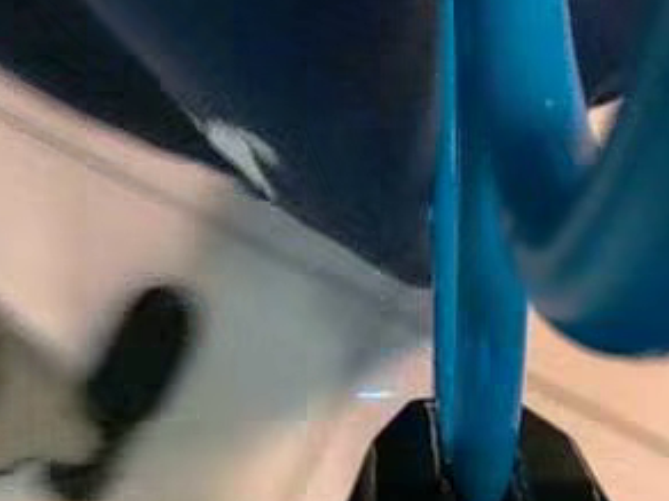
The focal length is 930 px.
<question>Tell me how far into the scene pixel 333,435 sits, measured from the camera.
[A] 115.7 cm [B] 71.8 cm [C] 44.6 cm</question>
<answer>[B] 71.8 cm</answer>
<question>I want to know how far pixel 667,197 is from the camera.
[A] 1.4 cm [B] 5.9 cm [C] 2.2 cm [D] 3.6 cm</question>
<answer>[B] 5.9 cm</answer>
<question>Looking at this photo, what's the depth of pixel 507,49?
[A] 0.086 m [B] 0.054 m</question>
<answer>[A] 0.086 m</answer>
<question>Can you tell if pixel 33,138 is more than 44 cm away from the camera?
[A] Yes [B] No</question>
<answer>[A] Yes</answer>
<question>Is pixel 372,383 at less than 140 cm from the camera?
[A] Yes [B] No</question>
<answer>[A] Yes</answer>
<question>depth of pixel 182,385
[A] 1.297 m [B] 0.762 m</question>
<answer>[B] 0.762 m</answer>
